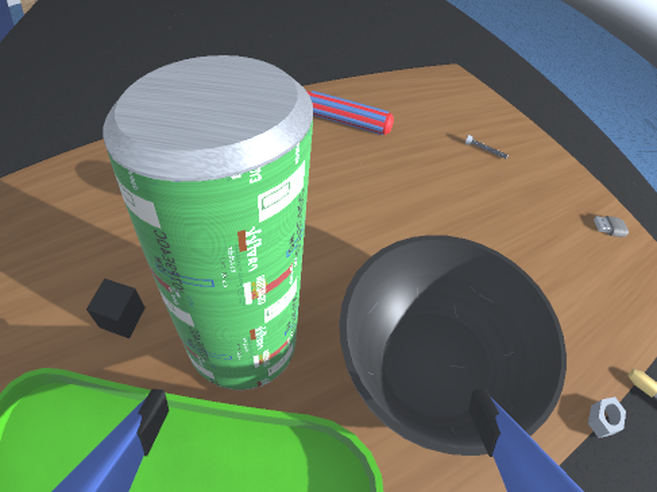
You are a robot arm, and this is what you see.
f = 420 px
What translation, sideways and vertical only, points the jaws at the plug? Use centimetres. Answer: right by 20.2, then down by 4.2
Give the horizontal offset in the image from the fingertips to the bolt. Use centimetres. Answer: right by 13.3
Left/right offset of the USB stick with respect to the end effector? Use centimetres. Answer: right by 22.6
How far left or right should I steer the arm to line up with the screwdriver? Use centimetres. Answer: right by 2.4
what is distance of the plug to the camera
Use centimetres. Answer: 17.9
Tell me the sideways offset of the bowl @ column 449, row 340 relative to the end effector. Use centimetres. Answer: right by 6.7
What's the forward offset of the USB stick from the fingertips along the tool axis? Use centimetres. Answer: 14.9
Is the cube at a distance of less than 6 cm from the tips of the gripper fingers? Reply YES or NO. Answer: NO
